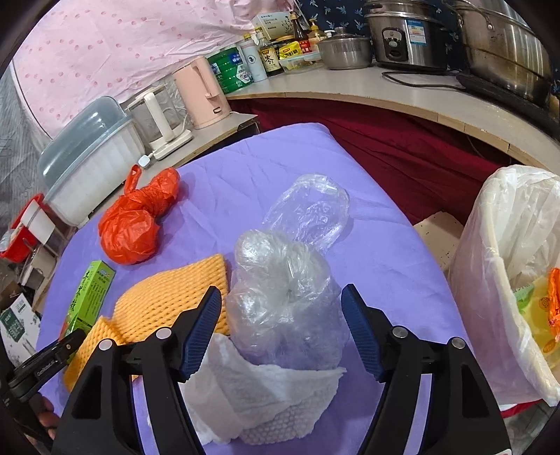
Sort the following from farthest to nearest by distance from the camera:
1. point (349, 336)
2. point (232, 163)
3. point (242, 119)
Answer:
point (242, 119) → point (232, 163) → point (349, 336)

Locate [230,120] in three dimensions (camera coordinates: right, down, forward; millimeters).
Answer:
(-162, -363, 603)

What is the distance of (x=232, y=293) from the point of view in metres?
0.116

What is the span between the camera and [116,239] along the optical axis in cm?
19.1

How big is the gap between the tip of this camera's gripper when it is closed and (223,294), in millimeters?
49

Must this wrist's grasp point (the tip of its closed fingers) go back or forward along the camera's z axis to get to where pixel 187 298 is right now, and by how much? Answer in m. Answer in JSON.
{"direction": "forward", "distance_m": 0.024}

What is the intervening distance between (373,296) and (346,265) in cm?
3.2

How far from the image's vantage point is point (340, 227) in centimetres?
17.1

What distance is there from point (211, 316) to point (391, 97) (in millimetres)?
389

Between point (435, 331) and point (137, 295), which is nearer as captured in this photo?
point (435, 331)

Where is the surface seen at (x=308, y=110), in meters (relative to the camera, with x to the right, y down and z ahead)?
(0.067, -0.316, 0.484)

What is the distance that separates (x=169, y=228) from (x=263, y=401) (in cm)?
22.1

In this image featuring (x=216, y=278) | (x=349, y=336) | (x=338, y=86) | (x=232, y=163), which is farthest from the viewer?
(x=338, y=86)

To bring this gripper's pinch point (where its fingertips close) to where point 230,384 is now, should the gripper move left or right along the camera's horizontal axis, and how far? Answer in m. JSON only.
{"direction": "left", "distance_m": 0.031}

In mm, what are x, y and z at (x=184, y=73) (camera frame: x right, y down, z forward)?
(-306, -512, 492)

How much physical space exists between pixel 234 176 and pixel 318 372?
250 mm

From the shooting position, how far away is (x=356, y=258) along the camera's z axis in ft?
0.511

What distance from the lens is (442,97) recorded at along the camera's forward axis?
9.61 inches

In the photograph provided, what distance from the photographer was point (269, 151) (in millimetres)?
299

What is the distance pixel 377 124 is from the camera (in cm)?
36.0

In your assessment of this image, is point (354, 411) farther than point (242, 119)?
No

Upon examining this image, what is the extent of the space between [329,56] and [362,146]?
1.185 feet

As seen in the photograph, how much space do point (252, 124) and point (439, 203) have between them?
21.05 inches

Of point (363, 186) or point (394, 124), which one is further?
point (394, 124)

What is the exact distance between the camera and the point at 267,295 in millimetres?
108

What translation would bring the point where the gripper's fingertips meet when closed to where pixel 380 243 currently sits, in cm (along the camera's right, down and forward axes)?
(7.7, -3.0, 2.9)

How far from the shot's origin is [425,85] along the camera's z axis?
28.9cm
